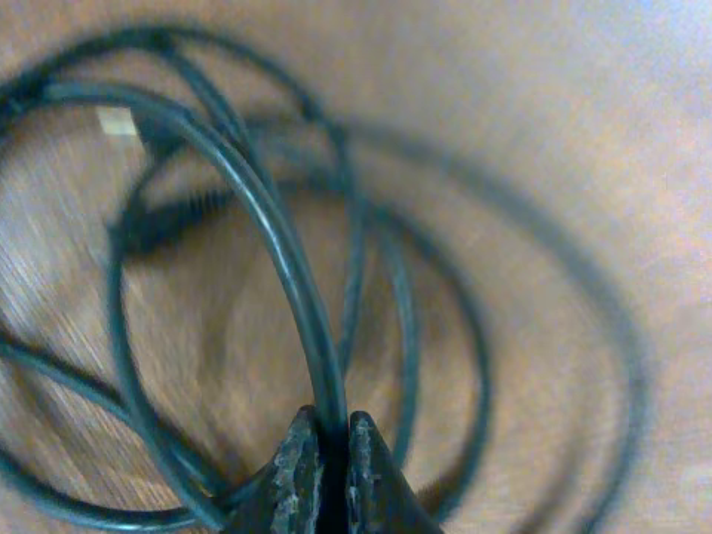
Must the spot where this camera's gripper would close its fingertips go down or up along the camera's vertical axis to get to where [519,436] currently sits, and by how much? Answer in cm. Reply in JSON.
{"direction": "down", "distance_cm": 2.3}

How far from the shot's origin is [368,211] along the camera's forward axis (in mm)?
180

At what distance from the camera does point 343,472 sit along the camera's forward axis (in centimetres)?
8.2

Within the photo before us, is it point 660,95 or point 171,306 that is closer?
point 171,306

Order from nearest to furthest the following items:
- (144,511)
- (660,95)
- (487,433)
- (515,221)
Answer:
(144,511) < (487,433) < (515,221) < (660,95)

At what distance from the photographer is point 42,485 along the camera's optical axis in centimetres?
13.6

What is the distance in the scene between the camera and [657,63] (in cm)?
22.5

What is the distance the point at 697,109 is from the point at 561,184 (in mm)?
84

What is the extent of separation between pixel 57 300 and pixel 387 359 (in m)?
0.111

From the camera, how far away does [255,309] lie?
163mm

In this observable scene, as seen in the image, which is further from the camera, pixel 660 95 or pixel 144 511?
pixel 660 95

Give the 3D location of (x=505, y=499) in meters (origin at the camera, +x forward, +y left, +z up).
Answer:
(0.158, -0.048, -0.075)

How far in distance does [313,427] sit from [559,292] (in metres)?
0.131

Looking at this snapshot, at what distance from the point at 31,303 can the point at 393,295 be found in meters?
0.121

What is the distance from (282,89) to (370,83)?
3.6 cm

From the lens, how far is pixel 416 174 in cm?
18.8

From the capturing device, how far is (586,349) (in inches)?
6.99

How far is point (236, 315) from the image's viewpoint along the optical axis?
162mm

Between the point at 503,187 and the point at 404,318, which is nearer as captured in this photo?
the point at 404,318

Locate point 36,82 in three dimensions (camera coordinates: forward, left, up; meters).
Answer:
(0.171, 0.117, 0.068)

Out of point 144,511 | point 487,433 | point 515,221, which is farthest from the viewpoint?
point 515,221

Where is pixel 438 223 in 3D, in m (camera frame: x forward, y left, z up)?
(0.184, -0.031, 0.017)

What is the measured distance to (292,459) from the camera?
71mm

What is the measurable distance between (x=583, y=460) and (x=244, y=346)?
12.1 centimetres

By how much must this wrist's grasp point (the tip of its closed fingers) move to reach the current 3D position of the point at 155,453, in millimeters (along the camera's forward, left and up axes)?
(42, 55, -19)

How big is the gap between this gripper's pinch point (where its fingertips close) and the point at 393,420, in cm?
6.8

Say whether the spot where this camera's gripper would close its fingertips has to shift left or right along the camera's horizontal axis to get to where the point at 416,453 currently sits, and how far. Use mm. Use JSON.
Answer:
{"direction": "right", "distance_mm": 23}
